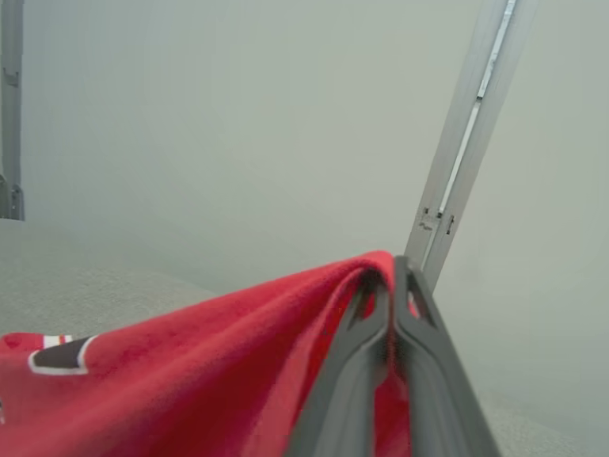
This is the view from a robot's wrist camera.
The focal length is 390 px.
1. Tell me the distance from the viewpoint to the spot at [425, 241].
55.0 cm
2. Find the distance between the spot at [319, 186] and the camera.
60.0 cm
3. does the spot at [573, 99] sit further than 60 cm away from the lens
Write 1 for yes and 0 for no.
0
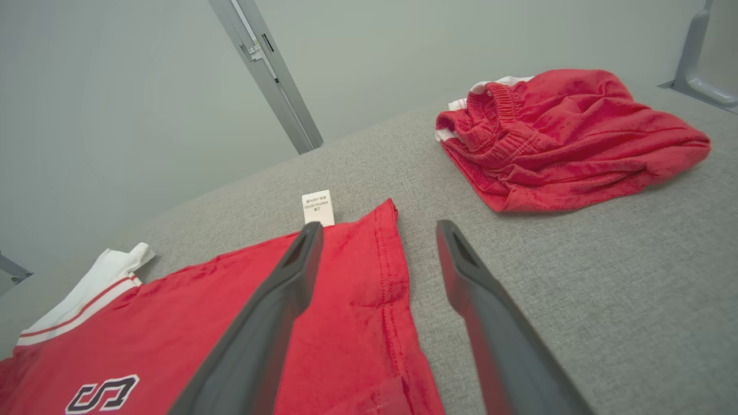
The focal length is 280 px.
4. Tell me the distance from the viewpoint to the spot at [296, 384].
15.8 cm
5. Find the distance between the spot at [409, 222] and the camera.
22.9 cm
6. does the spot at [245, 223] sit further than 50 cm away from the lens
Write 1 for yes and 0 for no.
0
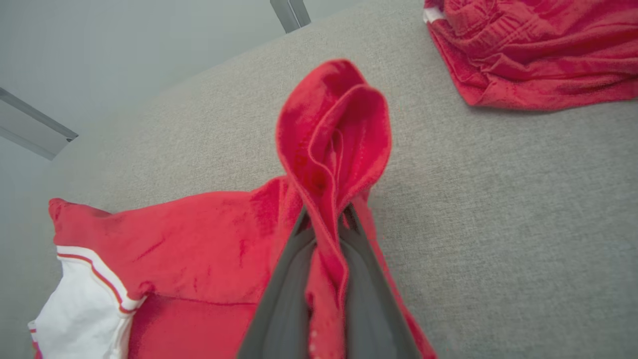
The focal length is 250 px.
7. Tell me the distance from the viewpoint to the spot at [429, 131].
17.8 cm
8. Find the distance between the spot at [222, 179] and the camera.
23.3 cm
9. does the spot at [461, 205] sit further than 30 cm away from the lens
Write 1 for yes and 0 for no.
0
